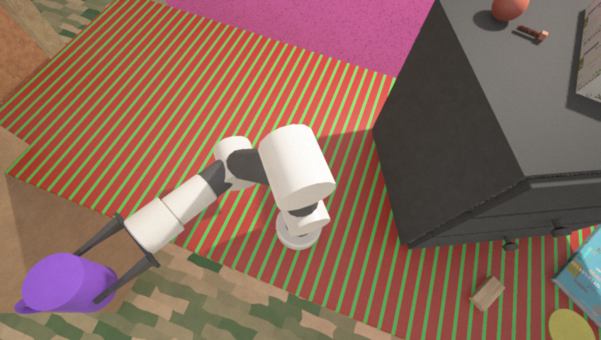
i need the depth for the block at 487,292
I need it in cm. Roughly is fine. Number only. 58
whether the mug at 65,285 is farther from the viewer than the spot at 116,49 Nope.
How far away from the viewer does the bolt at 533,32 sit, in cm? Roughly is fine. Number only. 40
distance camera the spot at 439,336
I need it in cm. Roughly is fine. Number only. 56
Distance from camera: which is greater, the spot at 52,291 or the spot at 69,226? spot at 69,226
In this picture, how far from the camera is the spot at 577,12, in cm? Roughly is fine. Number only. 44
